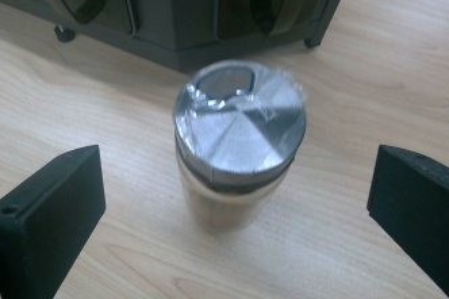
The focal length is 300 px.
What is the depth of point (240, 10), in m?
0.191
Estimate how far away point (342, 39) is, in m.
0.282
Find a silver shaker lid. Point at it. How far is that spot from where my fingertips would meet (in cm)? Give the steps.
Where the fingertips would meet: at (233, 153), depth ~ 11.2 cm
Silver shaker lid: at (240, 115), depth ~ 11.8 cm
Ahead = object depth - fingertip depth = 11.8 - 11.2 = 0.6 cm
Right of the fingertips ~ 0.3 cm
Down from the fingertips ~ -1.5 cm
Straight-line distance = sqrt(ahead**2 + right**2 + down**2) = sqrt(0.6**2 + 0.3**2 + (-1.5)**2) = 1.6 cm
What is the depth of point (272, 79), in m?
0.126
